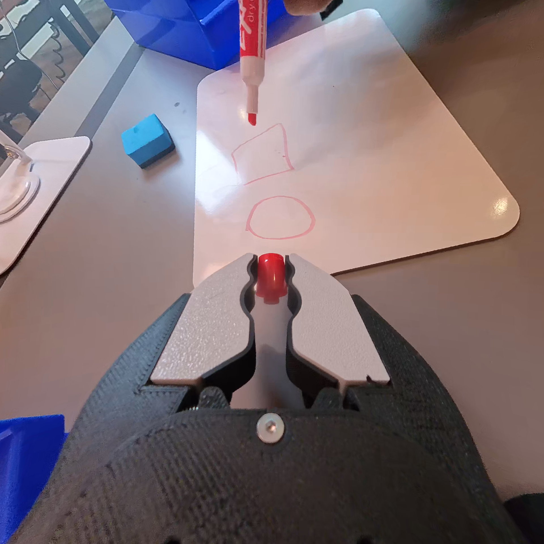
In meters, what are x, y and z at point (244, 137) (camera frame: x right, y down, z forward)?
(-0.029, -0.144, 0.244)

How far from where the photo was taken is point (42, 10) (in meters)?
1.295

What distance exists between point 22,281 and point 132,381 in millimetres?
304

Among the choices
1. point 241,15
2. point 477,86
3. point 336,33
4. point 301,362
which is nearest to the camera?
point 301,362

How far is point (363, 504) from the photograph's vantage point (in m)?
0.040

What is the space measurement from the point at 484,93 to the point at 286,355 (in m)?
0.262

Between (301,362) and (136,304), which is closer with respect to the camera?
(301,362)

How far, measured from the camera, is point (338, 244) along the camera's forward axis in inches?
6.65

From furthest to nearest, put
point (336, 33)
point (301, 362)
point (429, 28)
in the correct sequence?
point (336, 33)
point (429, 28)
point (301, 362)

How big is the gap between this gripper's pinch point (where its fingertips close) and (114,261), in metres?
0.175

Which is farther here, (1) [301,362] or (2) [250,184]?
(2) [250,184]

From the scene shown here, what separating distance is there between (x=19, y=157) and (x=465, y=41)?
57.0 centimetres

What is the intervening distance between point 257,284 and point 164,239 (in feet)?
0.441

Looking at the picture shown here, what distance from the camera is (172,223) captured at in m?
0.225

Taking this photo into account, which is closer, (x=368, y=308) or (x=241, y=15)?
(x=368, y=308)

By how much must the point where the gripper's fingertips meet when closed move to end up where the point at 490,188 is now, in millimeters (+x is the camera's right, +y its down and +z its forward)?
(149, -48, 10)

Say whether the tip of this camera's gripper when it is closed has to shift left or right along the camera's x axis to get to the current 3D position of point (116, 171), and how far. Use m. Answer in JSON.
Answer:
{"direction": "left", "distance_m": 0.196}

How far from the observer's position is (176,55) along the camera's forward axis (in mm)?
358

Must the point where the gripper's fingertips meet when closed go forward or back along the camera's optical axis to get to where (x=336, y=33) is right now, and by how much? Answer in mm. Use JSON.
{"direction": "forward", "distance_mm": 126}

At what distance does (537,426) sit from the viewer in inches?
4.24

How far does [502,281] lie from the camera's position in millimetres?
133

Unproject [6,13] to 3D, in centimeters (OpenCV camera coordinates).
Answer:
(-132.5, -128.9, 113.7)

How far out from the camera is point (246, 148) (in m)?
0.236

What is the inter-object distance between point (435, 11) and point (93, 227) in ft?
1.419

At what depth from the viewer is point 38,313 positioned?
22.6 centimetres

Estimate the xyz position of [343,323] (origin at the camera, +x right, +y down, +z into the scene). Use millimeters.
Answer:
(26, 19, 81)

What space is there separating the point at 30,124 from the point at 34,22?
3.340ft
